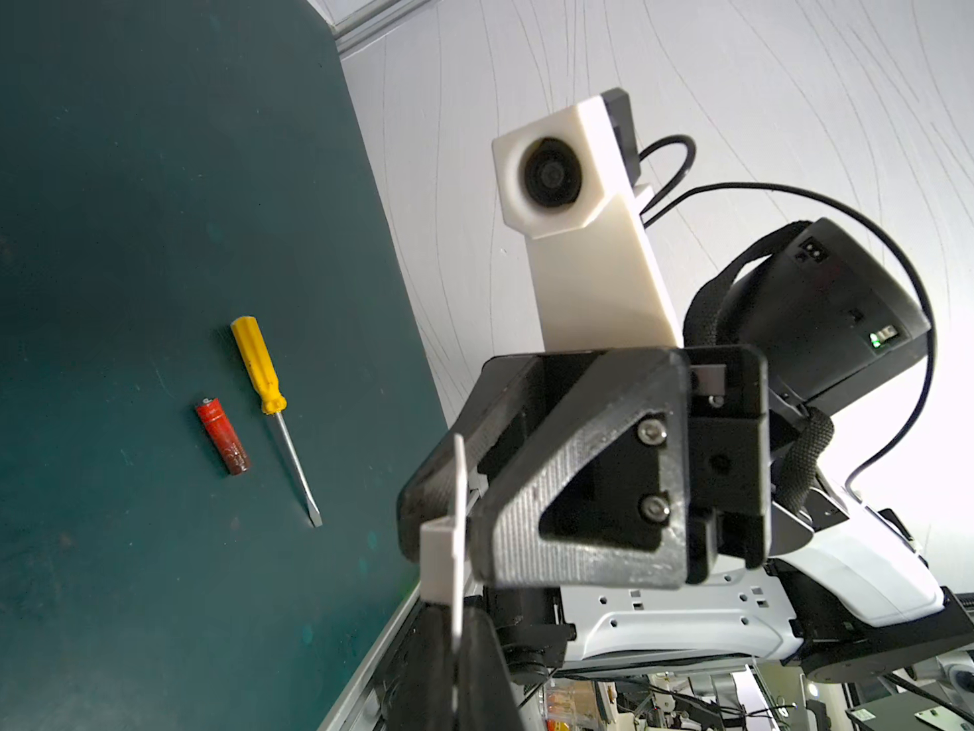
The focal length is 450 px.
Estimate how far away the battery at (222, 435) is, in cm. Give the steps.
Real size ≈ 4.9 cm
Edges: (203, 399), (242, 472)
Apparent size = sqrt((242 - 203)^2 + (472 - 399)^2) = 83 px
Depth = focal length * real size / apparent size = 450 * 4.9 / 83 = 26.6 cm
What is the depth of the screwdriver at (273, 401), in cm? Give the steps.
Real size ≈ 15.6 cm
Edges: (241, 318), (321, 524)
Apparent size = sqrt((321 - 241)^2 + (524 - 318)^2) = 221 px
Depth = focal length * real size / apparent size = 450 * 15.6 / 221 = 31.8 cm
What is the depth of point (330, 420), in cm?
40.1
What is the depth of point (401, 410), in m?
0.539
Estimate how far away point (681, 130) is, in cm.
57.9
